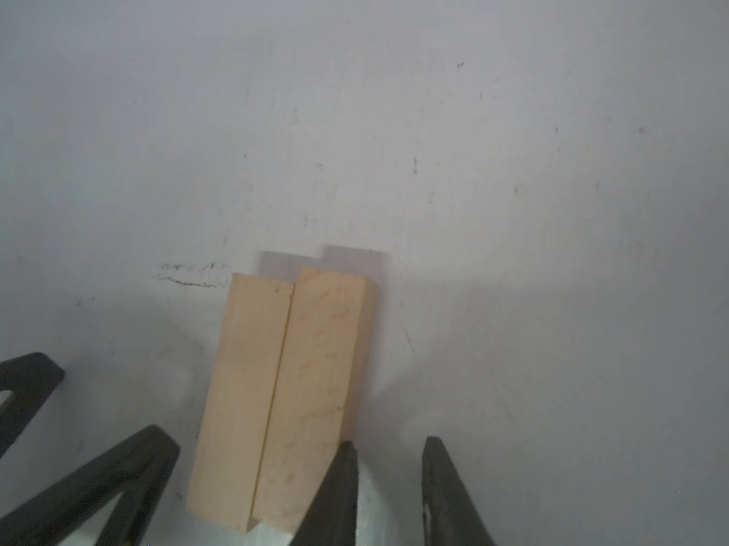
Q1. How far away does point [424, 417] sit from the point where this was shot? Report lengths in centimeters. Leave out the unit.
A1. 9.6

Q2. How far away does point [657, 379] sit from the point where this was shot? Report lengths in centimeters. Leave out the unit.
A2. 8.3

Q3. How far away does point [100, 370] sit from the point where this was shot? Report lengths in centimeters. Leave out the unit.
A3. 12.8

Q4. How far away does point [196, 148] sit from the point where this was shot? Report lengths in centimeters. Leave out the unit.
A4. 13.6

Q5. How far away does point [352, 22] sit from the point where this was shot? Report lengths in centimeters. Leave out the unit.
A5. 12.8

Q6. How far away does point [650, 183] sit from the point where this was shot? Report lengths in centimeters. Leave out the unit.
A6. 9.2

